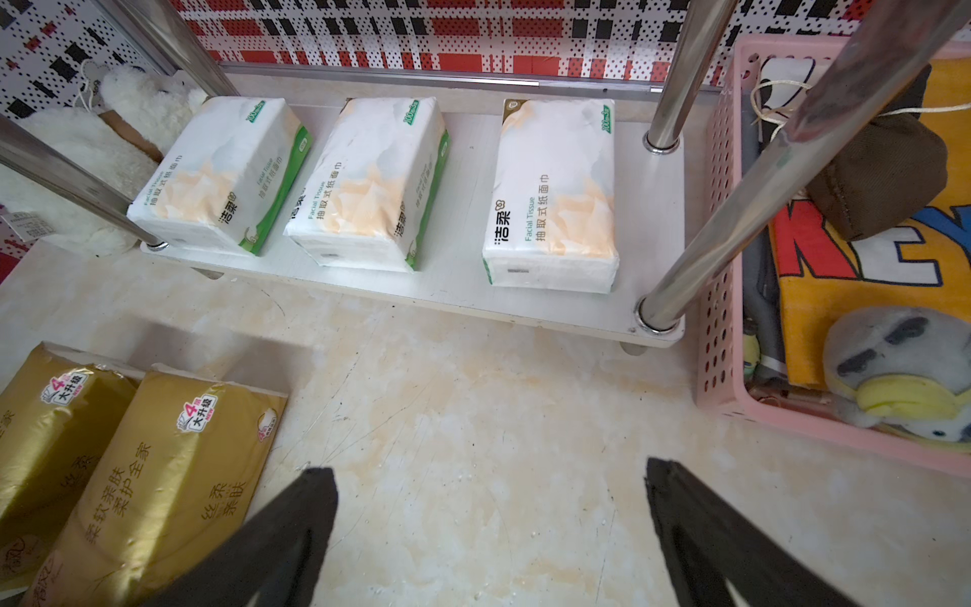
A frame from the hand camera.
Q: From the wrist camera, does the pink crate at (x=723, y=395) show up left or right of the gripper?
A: right
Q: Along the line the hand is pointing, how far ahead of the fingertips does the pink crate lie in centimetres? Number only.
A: 12.1
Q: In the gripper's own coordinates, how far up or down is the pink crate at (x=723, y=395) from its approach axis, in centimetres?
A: down by 7.2
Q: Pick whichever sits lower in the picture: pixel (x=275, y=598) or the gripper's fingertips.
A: pixel (x=275, y=598)
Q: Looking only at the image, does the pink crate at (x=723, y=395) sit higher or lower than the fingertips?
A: higher
